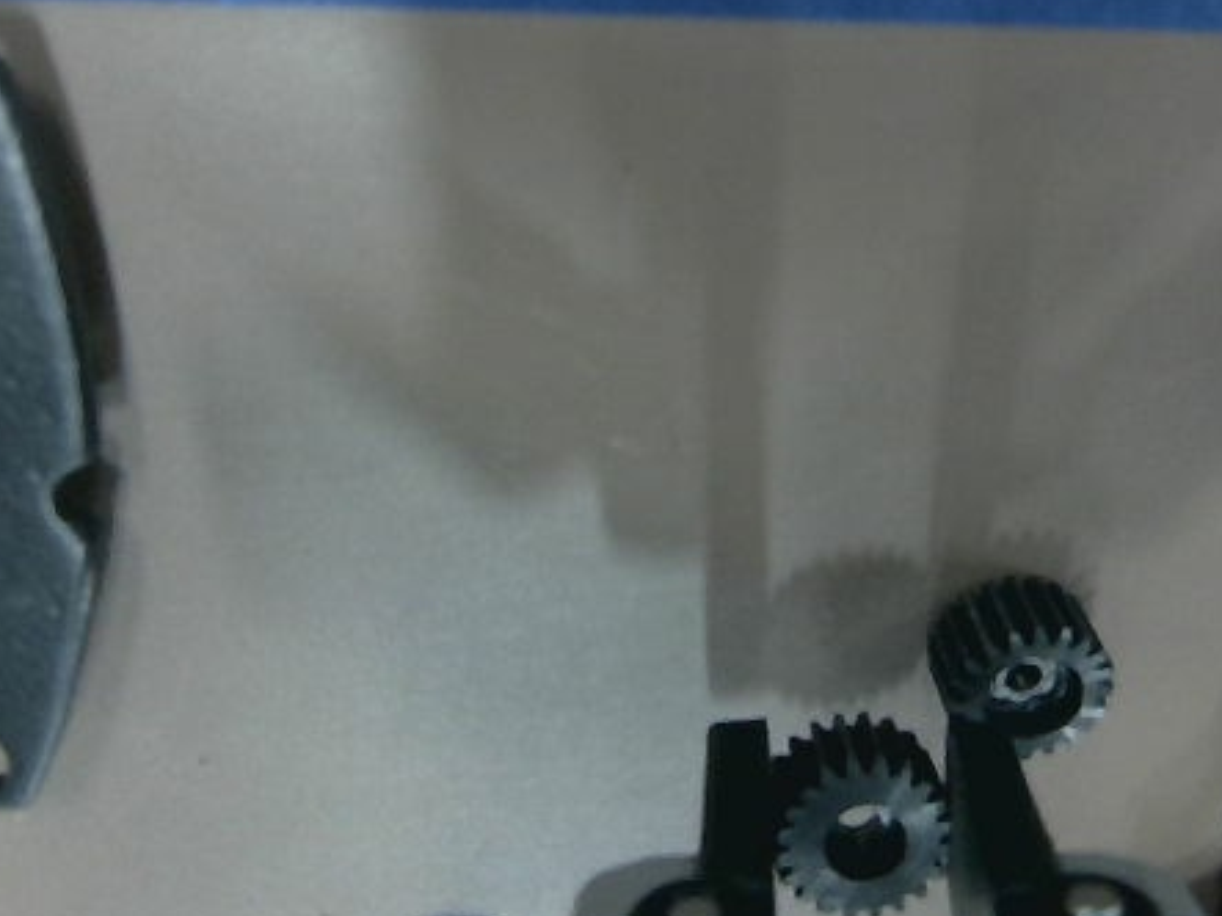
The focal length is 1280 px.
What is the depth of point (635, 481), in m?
0.150
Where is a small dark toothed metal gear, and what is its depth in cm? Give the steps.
Pixel: (856, 784)
Edge pixels: (862, 715), (862, 911)
Size in pixels = 911 - 715 = 196 px
Real size ~ 2.3 cm
Distance from the camera = focal length * real size / size in pixels = 1280 * 2.3 / 196 = 15.0 cm
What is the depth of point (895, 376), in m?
0.148
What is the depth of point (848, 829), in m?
0.157
